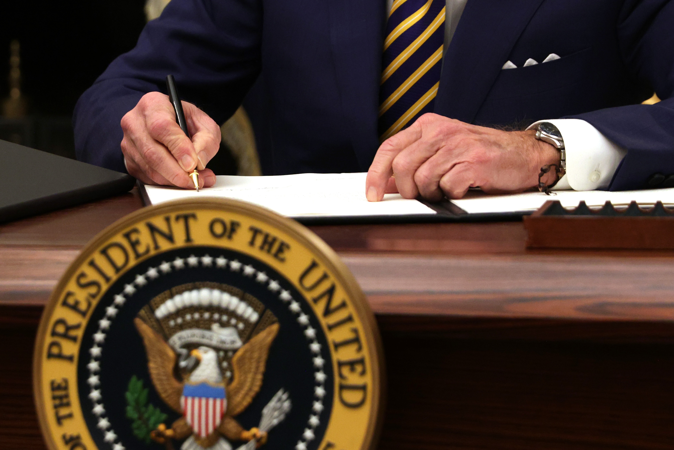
Question: What depth does the camera see the black pen at <180, 118> at? (Unit: cm)
Answer: About 94.0 cm

Question: I'm trying to figure out if the white pocket square at <530, 61> or the shirt cuff at <586, 155> is closer to the camera. Which?
Answer: The shirt cuff

Question: Estimate depth: the white paper at <298, 195>. (Unit: cm)
Answer: About 81.4 cm

Question: How far does the spot at pixel <433, 3> lie from the point of view of this shot? (Unit: cm)
Answer: About 117.1 cm

Question: How far does the camera sit from the spot at pixel <580, 351>? (Unit: cm)
Answer: About 57.9 cm

Question: What distance separates the spot at pixel <169, 60> from the camera? (Unit: cm)
Answer: About 124.6 cm

